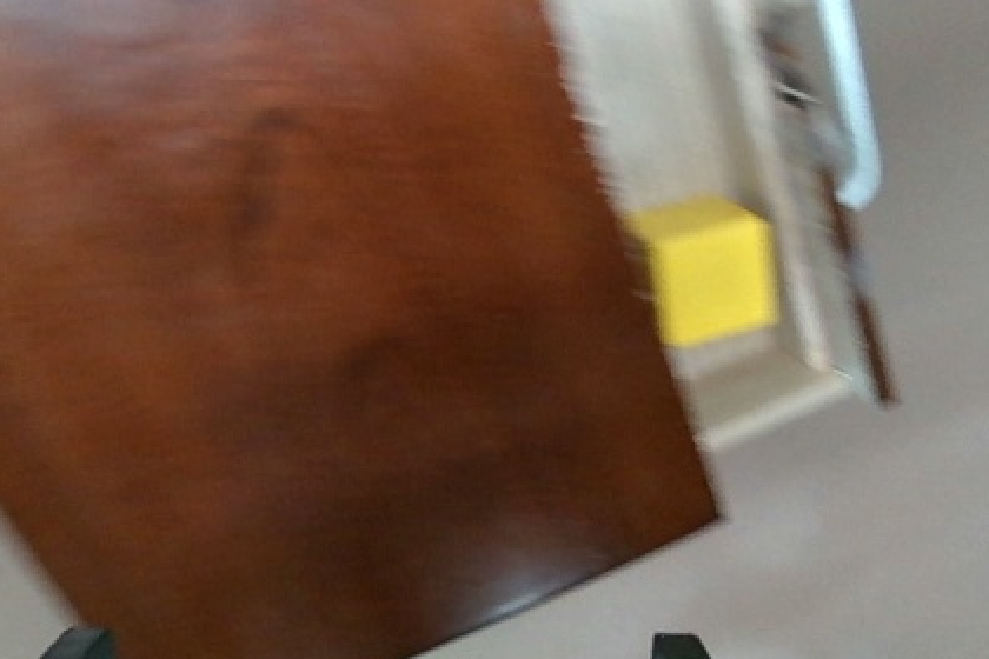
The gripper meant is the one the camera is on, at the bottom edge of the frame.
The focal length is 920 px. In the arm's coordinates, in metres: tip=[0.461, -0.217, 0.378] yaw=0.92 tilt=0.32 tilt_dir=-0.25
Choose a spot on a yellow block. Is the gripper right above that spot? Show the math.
Yellow block: pixel (709, 250)
Spot straight below the gripper: (348, 302)
Gap right in the picture ≈ 0.154 m
Gap up in the picture ≈ -0.006 m (measured in the arm's xy plane; from this camera angle, the point appears above the landing spot)
Picture right, in the arm's axes = (cos(yaw), sin(yaw)) = (cos(0.92), sin(0.92)) = (0.606, 0.796)
Picture up, in the arm's axes = (-sin(yaw), cos(yaw)) = (-0.796, 0.606)
Move = gap right × picture right + gap up × picture up = 0.154 × (0.606, 0.796) + (-0.006) × (-0.796, 0.606) = (0.098, 0.119) m
Target = tip + move = (0.461, -0.217) + (0.098, 0.119) = (0.559, -0.098) m
Length of the move = √(0.098² + 0.119²) = 0.154 m
Lined up (within 0.02 m)? 0.154 ≥ 0.02, so no
